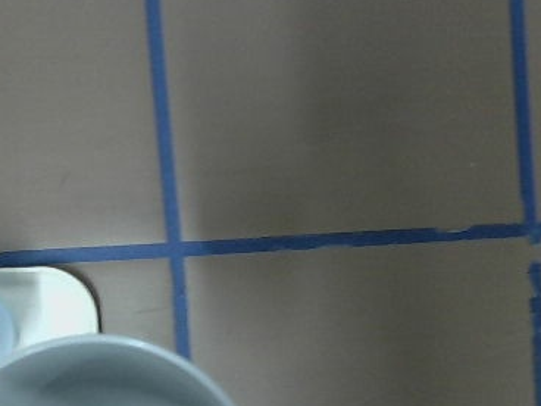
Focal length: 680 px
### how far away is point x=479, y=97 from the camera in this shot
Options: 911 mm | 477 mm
477 mm

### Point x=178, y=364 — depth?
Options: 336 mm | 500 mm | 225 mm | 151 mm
151 mm

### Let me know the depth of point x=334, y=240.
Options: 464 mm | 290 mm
464 mm

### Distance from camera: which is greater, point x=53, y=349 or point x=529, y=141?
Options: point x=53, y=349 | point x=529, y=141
point x=529, y=141

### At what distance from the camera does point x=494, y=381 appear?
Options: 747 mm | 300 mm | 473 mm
473 mm

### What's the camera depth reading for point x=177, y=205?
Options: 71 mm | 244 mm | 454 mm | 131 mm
454 mm

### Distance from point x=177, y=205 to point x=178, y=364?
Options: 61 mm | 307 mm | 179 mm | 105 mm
307 mm

